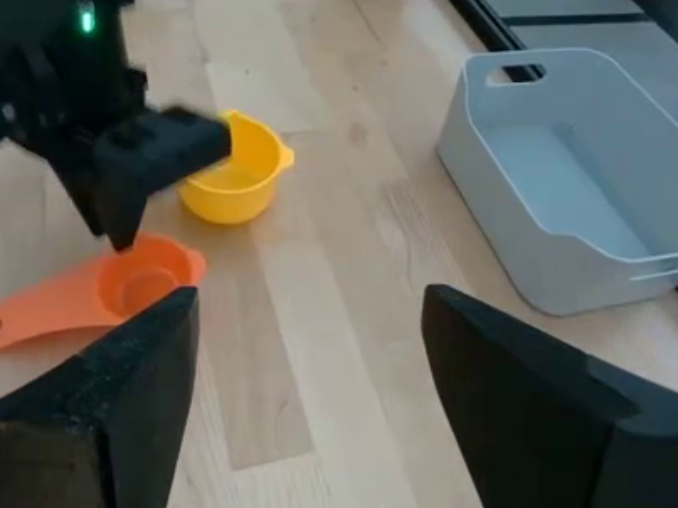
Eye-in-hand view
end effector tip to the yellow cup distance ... 9.9 inches
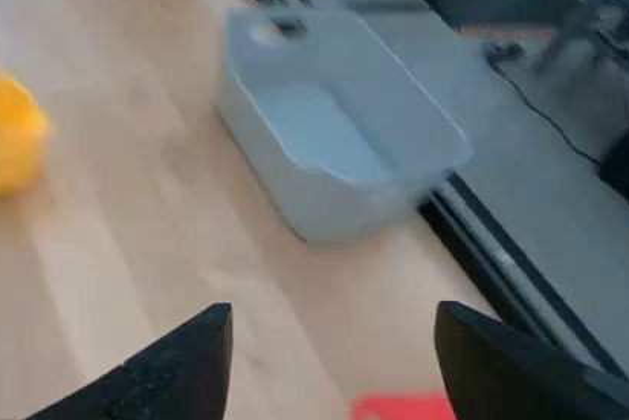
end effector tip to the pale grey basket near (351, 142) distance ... 14.8 inches
